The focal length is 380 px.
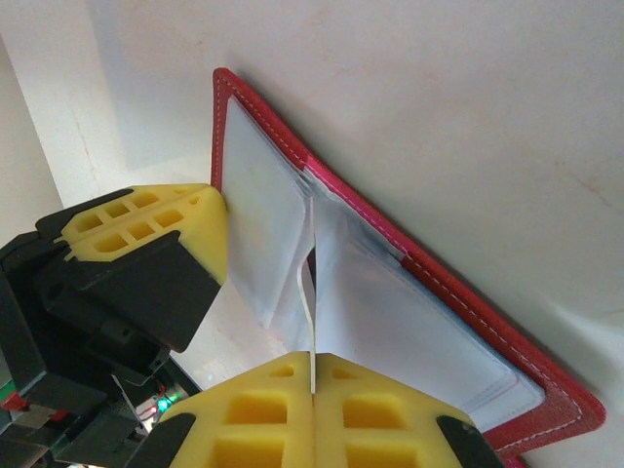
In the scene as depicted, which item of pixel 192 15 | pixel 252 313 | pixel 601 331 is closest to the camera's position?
pixel 601 331

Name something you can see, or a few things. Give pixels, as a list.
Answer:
- clear sleeves (263, 225)

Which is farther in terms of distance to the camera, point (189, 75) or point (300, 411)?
point (189, 75)

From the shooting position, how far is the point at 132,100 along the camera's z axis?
9.06 inches

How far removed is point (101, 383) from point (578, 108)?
0.154m

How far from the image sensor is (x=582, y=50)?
71mm

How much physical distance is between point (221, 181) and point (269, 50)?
67mm

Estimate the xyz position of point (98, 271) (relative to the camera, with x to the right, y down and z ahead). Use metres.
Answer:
(-0.072, 0.013, 0.129)

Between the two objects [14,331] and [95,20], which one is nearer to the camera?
[14,331]

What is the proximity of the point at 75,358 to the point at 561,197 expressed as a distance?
0.483ft

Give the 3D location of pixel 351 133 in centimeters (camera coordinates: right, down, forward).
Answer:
(1.3, -3.1, 11.8)

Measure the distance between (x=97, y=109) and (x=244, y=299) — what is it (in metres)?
0.192

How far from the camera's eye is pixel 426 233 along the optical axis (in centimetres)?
11.1

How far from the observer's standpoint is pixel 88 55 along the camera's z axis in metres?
0.258

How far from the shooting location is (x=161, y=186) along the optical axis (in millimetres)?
173

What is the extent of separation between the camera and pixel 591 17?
69mm

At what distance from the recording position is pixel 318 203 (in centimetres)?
13.6

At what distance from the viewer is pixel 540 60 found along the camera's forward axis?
7.6cm
